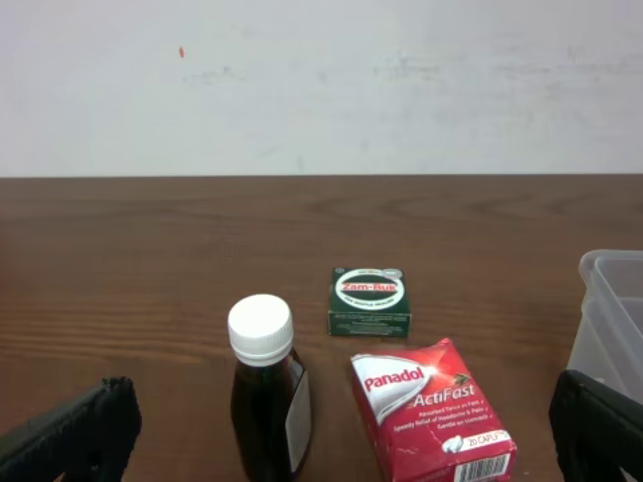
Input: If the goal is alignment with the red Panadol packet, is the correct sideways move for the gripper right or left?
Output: Right.
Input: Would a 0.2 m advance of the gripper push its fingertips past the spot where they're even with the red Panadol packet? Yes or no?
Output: Yes.
